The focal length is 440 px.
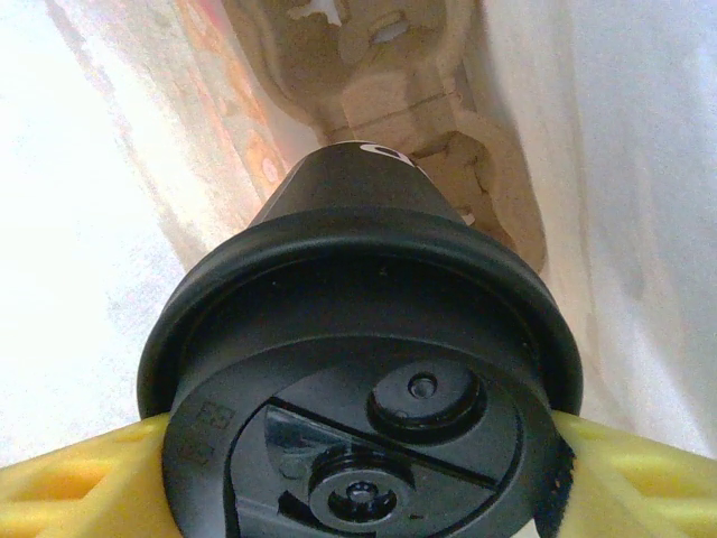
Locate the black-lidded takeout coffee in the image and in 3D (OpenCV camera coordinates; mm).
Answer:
(359,336), at (1, 9, 62)

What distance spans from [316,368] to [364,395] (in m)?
0.01

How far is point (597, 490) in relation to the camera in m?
0.06

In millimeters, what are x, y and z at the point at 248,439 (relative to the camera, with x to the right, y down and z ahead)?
(-18, 29, 75)

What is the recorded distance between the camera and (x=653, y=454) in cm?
7.0

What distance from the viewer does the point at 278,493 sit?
8.1cm

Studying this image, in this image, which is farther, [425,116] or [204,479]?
[425,116]

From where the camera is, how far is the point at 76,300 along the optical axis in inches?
11.70

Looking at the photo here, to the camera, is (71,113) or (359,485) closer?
(359,485)

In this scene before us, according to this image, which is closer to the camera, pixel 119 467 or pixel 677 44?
pixel 119 467

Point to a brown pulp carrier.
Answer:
(387,56)

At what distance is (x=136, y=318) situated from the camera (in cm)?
30.1

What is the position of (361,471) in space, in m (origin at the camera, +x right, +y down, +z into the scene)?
(0.001, 0.034, 0.073)

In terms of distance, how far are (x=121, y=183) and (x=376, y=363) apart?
0.808ft

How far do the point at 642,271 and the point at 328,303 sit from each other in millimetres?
272

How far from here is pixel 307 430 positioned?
2.91 inches

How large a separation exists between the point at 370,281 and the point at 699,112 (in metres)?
0.25

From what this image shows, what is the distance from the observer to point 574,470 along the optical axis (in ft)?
0.23

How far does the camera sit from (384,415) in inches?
3.06
